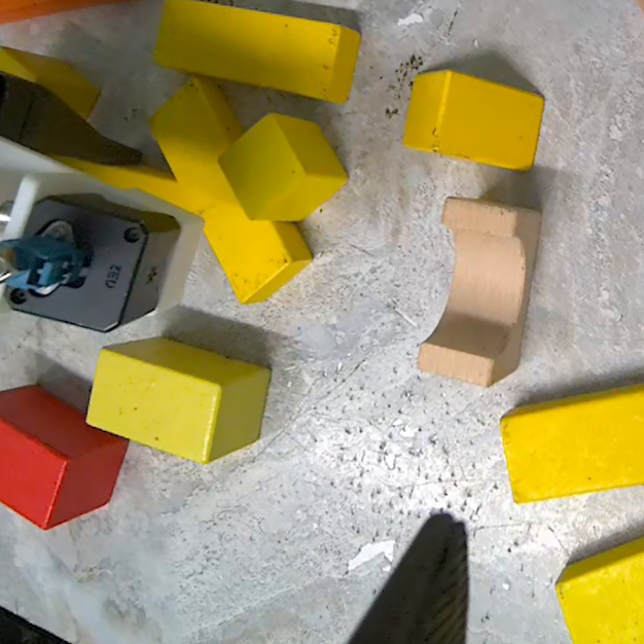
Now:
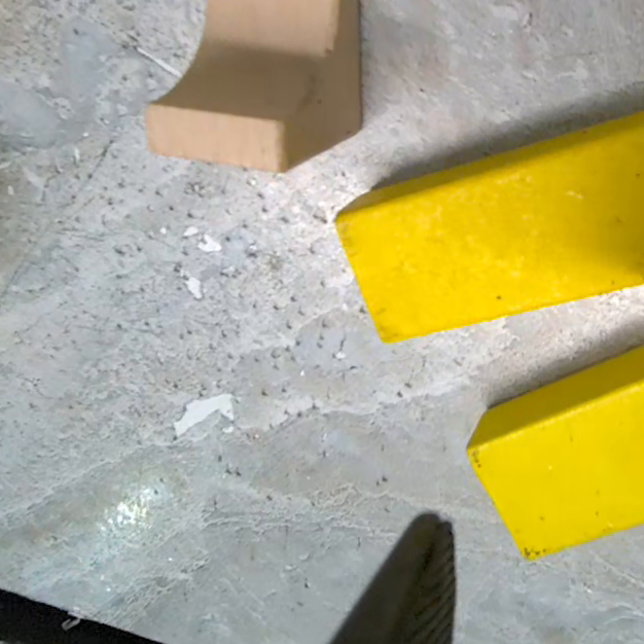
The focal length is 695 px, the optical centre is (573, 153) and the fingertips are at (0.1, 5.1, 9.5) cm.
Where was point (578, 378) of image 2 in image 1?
[628, 545]
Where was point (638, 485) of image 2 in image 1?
out of view
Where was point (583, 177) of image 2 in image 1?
out of view
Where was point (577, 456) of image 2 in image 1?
[625, 595]
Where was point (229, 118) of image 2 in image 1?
[463, 354]
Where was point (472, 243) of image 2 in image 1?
[579, 442]
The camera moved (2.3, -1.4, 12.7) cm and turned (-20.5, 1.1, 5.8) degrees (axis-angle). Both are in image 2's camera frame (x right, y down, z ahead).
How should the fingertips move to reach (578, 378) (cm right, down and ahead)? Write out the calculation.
Same point in image 1: (628, 545)
Lens distortion: small, but non-square pixels can throw off triangulation
Depth: about 15.9 cm
Right of the camera: about 0.1 cm
Down from the camera: about 4.8 cm
Offset = (right, down, depth) - fingertips = (0.1, 4.8, 15.9) - (0.1, 5.1, 9.5) = (0.0, -0.3, 6.4) cm
Is that point where the fingertips would close? no
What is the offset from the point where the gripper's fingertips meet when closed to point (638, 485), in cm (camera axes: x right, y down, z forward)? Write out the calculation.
Same point in image 1: out of view, so can't triangulate
Depth: about 15.2 cm
Right of the camera: about 1.4 cm
Down from the camera: about 6.8 cm
Offset = (right, down, depth) - fingertips = (1.4, 6.8, 15.2) - (0.1, 5.1, 9.5) = (1.3, 1.7, 5.7) cm
Is that point where the fingertips would close? no
